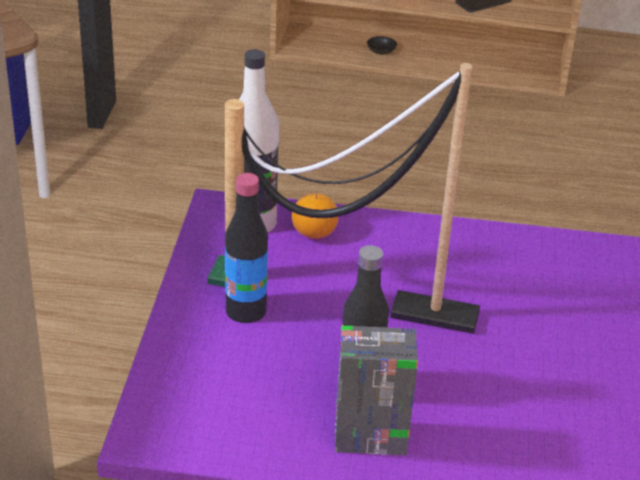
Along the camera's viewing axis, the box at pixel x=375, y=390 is 160cm out.
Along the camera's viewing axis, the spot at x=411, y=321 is 188cm out.
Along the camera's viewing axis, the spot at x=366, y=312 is 166cm out.
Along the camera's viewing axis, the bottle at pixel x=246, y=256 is 179cm out.
